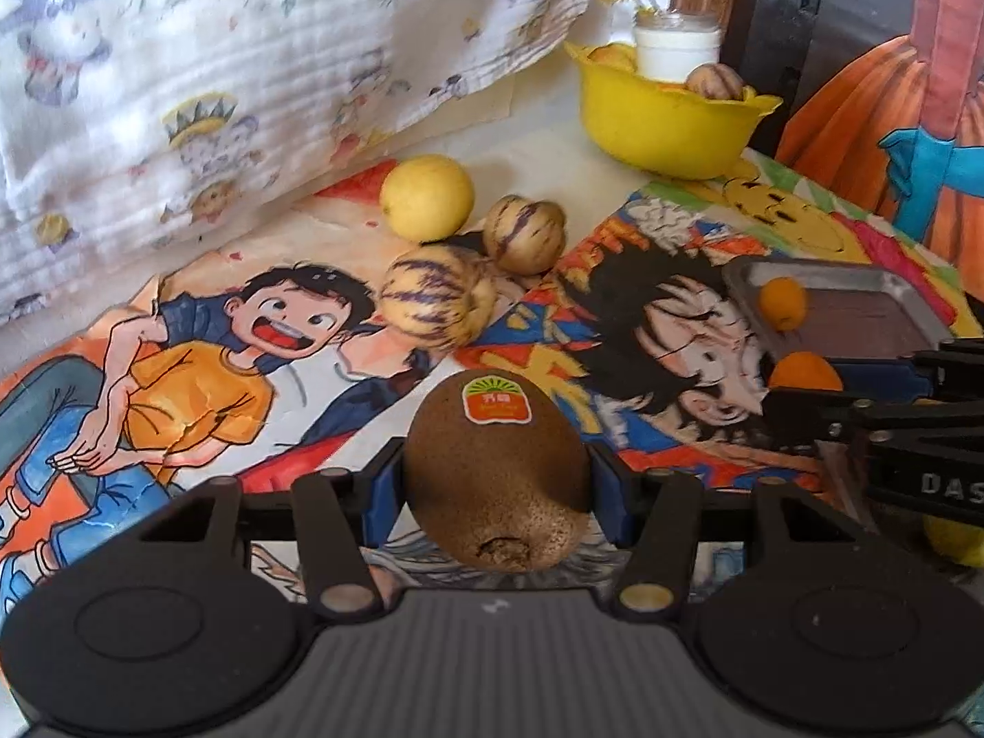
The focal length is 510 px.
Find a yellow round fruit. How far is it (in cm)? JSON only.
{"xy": [425, 201], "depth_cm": 29.6}
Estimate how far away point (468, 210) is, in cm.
31.6
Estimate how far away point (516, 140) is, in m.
0.475
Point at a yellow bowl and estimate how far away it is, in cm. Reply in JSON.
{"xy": [654, 126], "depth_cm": 41.1}
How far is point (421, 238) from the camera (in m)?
0.314
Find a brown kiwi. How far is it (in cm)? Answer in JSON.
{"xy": [498, 474], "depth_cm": 11.8}
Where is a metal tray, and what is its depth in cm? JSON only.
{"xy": [864, 312], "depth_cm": 32.2}
